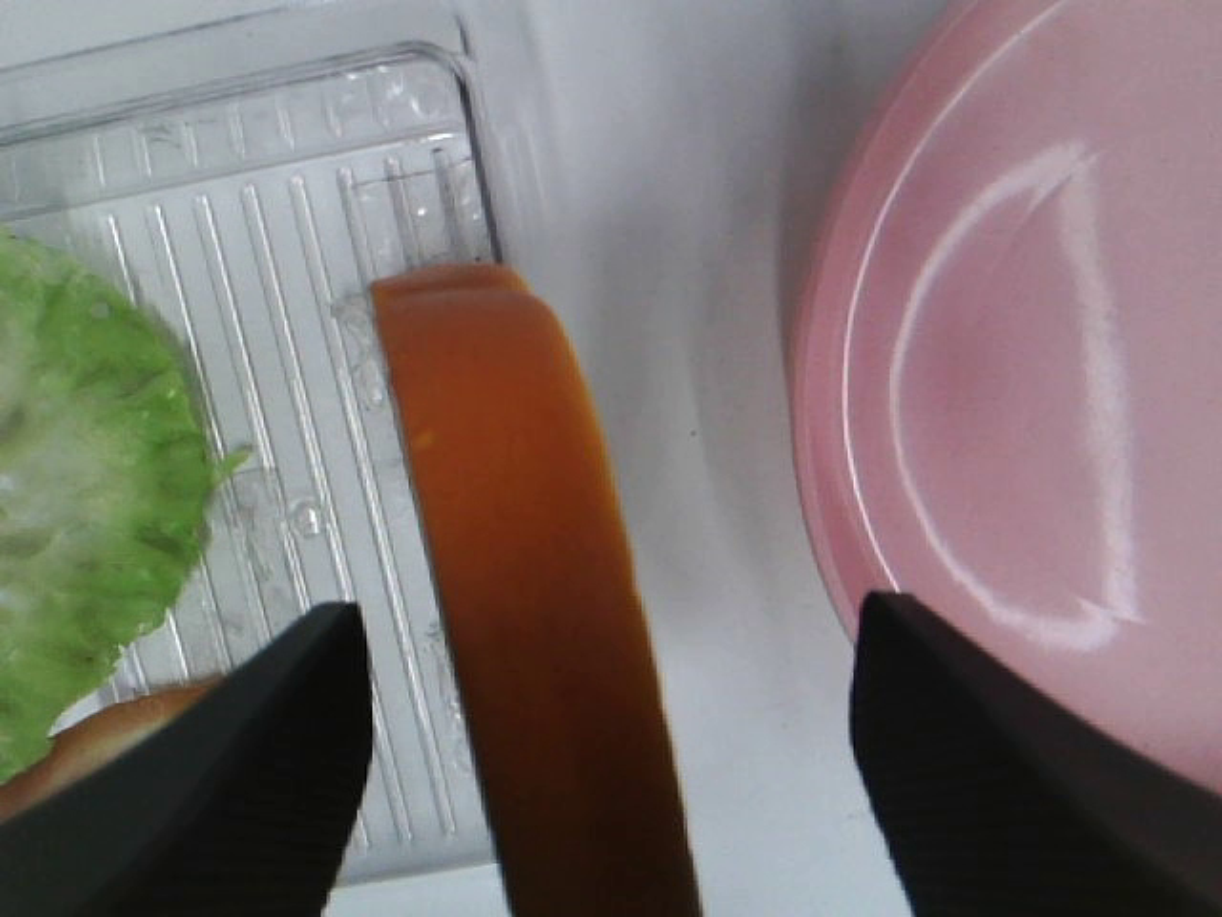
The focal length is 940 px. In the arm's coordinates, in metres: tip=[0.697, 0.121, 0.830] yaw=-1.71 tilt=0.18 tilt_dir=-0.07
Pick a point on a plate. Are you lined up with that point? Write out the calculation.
Plate: at (1007, 333)
Where the gripper would land: (607, 664)
Error right in the image: about 0.087 m
Error up in the image: about 0.035 m
Image right, in the arm's axes = (cos(yaw), sin(yaw)) = (cos(-1.71), sin(-1.71)) = (-0.139, -0.990)
Image up, in the arm's axes = (-sin(yaw), cos(yaw)) = (0.990, -0.139)
Move = error right * image right + error up * image up = 0.087 * (-0.139, -0.990) + 0.035 * (0.990, -0.139) = (0.023, -0.091) m
Target = tip + move = (0.697, 0.121) + (0.023, -0.091) = (0.720, 0.030) m
Length of the move = sqrt(0.023^2 + (-0.091)^2) = 0.094 m
Lined up (within 0.02 m)? 0.094 >= 0.02, so no
